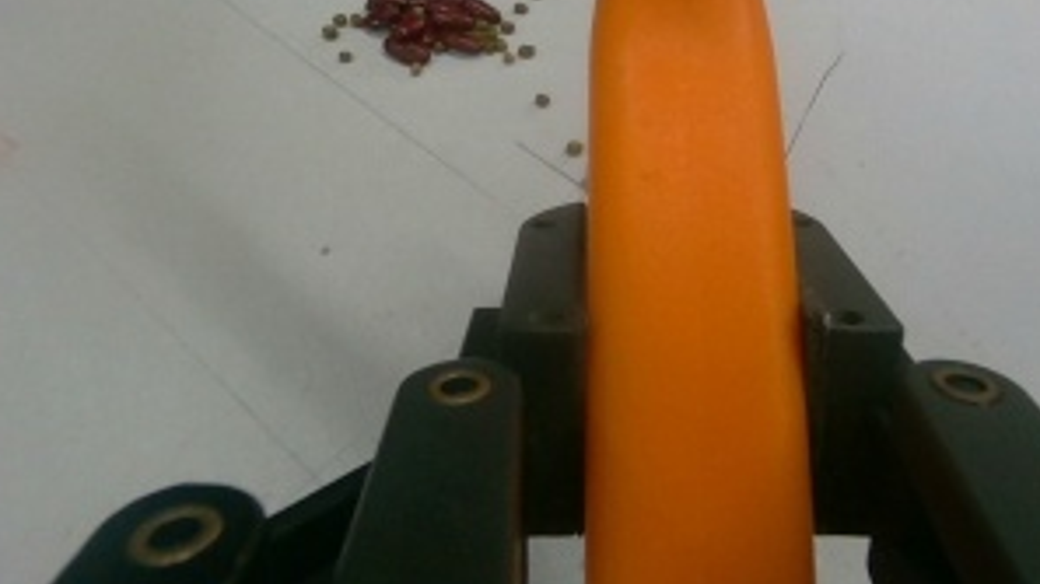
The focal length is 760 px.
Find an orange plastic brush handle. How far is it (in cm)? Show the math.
Pixel: (691, 155)
Edge pixels: (587, 227), (790, 221)
Apparent size = sqrt((790 - 587)**2 + (227 - 221)**2) = 203 px
Physical size ~ 2.3 cm
Depth = focal length * physical size / apparent size = 760 * 2.3 / 203 = 8.6 cm
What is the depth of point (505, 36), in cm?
28.5
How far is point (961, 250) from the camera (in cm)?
24.6
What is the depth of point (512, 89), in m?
0.270
